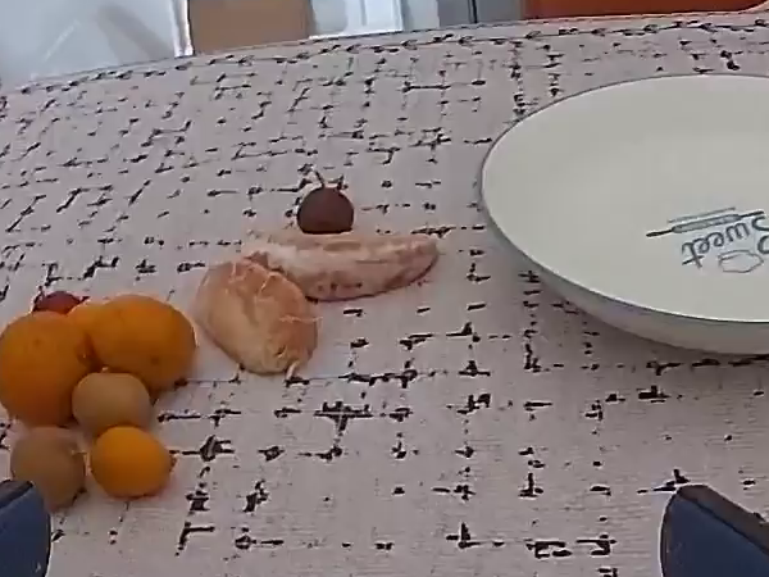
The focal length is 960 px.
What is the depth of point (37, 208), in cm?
51.4
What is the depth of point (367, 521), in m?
0.288
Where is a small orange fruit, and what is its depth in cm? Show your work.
Position in the image: (127, 458)
Edge pixels: (100, 434), (157, 491)
Apparent size = √((157 - 100)² + (491 - 434)²) = 81 px
Actual size ≈ 2.7 cm
Depth = focal length · actual size / apparent size = 960 · 2.7 / 81 = 32.0 cm
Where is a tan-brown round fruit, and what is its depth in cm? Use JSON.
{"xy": [105, 400], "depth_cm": 33.0}
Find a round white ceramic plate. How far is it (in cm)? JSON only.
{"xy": [740, 216], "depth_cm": 39.5}
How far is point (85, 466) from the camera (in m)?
0.329
